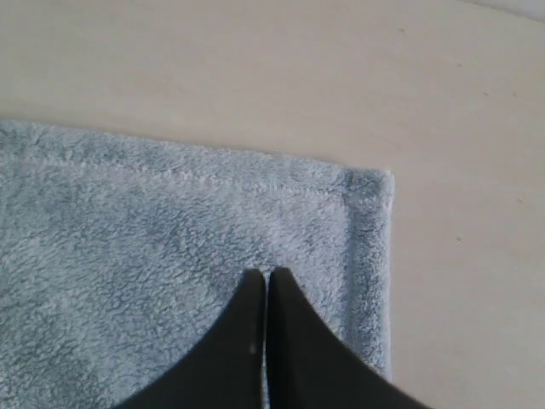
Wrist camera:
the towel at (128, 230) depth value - 7.6 in
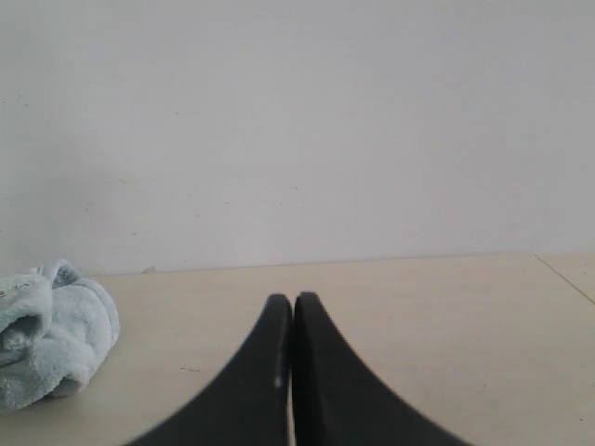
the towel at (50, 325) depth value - 16.8 in
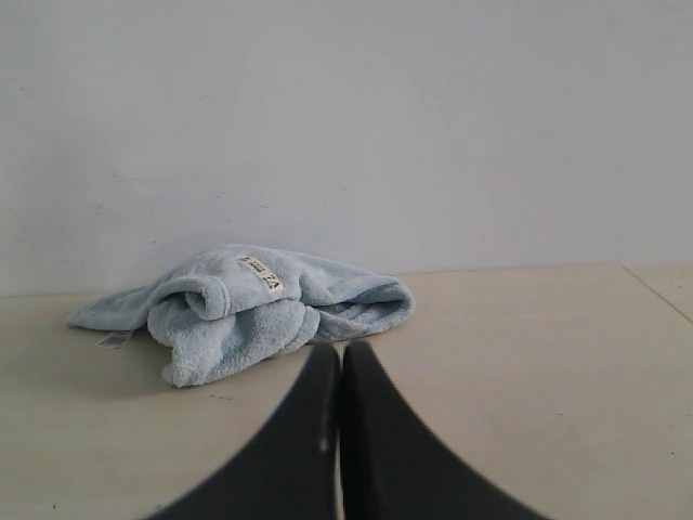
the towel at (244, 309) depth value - 19.0 in
